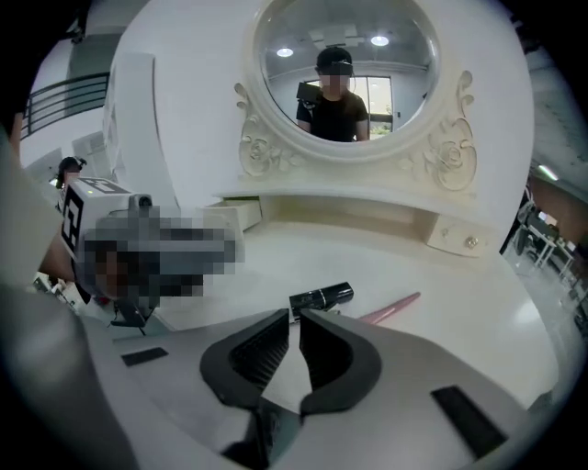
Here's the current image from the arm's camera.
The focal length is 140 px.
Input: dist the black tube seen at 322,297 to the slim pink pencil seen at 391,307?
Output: 8.3 centimeters
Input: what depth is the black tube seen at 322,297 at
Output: It's 15.0 centimeters away.
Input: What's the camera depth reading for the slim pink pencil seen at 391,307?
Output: 13.0 centimeters, roughly.
